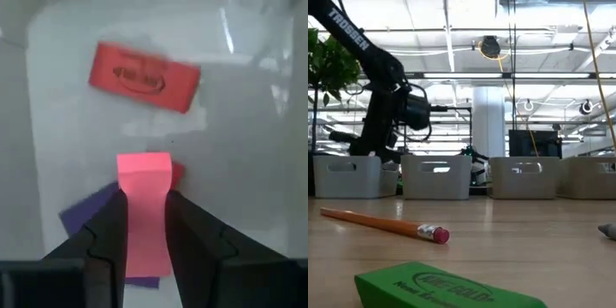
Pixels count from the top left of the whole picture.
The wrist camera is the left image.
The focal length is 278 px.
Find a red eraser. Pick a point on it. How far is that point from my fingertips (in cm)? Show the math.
Where the fingertips would meet: pixel (147, 204), depth ≈ 11.0 cm
Red eraser: pixel (144, 77), depth ≈ 12.3 cm
Forward = object depth − fingertip depth = 12.3 − 11.0 = 1.3 cm
Right of the fingertips ≈ 0.0 cm
Down from the fingertips ≈ -5.4 cm
Total distance = √(forward² + right² + down²) = √(1.3² + 0.0² + (-5.4)²) = 5.6 cm
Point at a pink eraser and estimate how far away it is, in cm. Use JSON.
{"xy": [145, 205], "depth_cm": 10.1}
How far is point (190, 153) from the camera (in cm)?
12.5
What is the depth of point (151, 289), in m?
0.142
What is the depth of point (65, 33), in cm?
13.3
